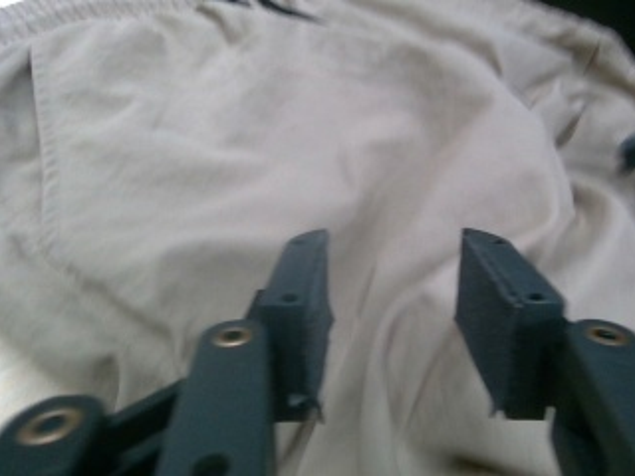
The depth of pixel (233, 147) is 23.4 centimeters.
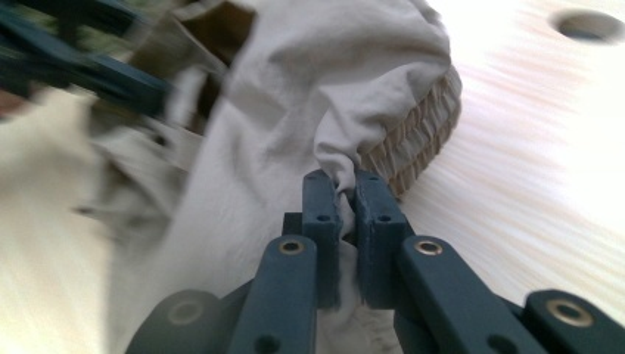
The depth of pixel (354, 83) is 12.9 centimeters.
